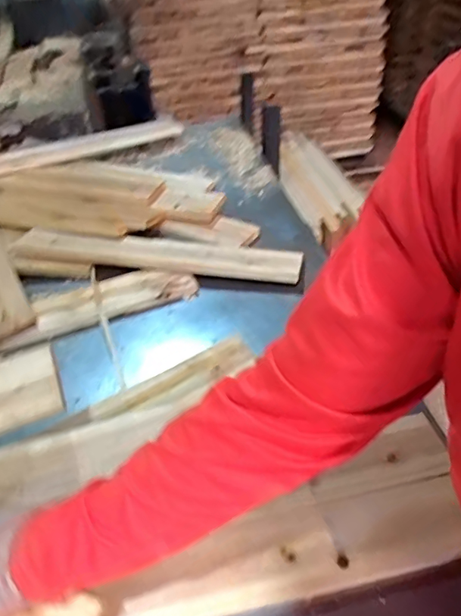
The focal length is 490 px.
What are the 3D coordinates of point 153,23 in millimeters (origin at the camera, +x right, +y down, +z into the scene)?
(-290, -1057, 1922)

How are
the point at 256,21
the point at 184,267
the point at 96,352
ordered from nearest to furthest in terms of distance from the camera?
the point at 96,352 → the point at 184,267 → the point at 256,21

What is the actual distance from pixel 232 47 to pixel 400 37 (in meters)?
1.026

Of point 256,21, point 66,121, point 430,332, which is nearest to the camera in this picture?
point 430,332

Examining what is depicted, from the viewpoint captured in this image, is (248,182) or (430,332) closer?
(430,332)

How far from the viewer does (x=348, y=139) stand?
2283mm

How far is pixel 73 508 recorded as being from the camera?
1.177 ft

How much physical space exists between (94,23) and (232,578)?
1.747 m

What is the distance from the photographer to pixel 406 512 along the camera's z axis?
484 mm

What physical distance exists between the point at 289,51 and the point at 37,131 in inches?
46.94

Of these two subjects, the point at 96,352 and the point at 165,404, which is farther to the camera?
the point at 96,352

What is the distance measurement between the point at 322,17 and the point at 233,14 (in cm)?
35.7

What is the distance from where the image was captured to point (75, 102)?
129.5 cm

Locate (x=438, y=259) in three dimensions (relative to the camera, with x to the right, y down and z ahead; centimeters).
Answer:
(9.6, -2.2, 23.1)

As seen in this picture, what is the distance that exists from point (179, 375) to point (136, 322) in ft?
0.493

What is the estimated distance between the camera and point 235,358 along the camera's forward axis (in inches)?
25.82

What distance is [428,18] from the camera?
97.53 inches

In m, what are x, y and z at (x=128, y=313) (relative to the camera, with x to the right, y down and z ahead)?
(-0.159, 0.010, 0.766)

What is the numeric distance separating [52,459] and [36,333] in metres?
0.259

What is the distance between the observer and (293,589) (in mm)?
438

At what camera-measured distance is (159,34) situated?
76.57 inches

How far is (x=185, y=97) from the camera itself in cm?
210.0

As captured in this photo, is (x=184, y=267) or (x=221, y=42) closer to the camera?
(x=184, y=267)
